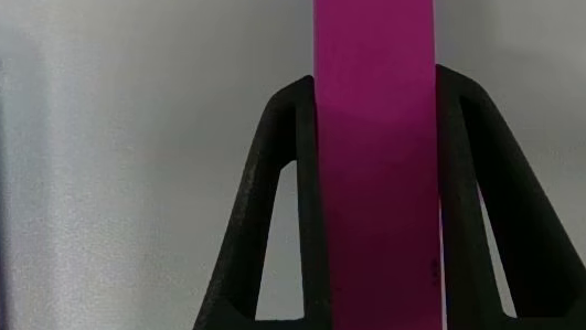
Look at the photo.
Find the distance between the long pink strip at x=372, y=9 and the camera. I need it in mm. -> 118 millimetres
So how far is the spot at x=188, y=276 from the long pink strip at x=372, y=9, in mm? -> 60 millimetres
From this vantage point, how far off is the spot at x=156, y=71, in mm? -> 134 millimetres
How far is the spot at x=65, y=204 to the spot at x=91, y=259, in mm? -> 11 millimetres
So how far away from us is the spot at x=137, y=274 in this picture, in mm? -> 136 millimetres
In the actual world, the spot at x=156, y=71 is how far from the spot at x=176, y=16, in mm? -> 11 millimetres
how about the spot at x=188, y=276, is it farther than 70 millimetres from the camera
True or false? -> true
